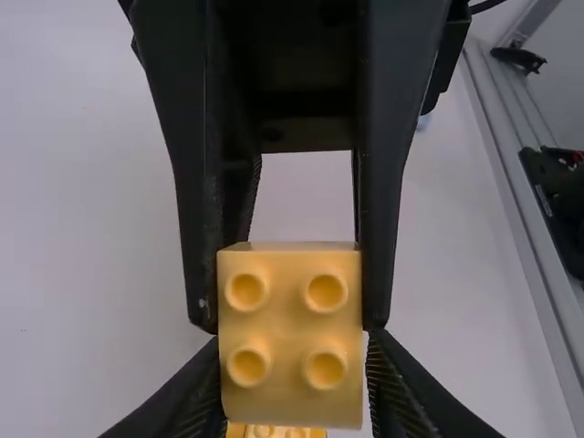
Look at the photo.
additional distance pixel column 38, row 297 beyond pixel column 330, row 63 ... 10.1cm
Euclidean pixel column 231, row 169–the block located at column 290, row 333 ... 5.4cm
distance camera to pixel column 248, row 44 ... 9.8cm
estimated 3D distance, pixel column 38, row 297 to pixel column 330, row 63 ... 21.1cm
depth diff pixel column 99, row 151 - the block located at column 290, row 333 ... 20.8cm
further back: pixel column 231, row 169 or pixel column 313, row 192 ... pixel column 313, row 192
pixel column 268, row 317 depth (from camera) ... 7.5cm
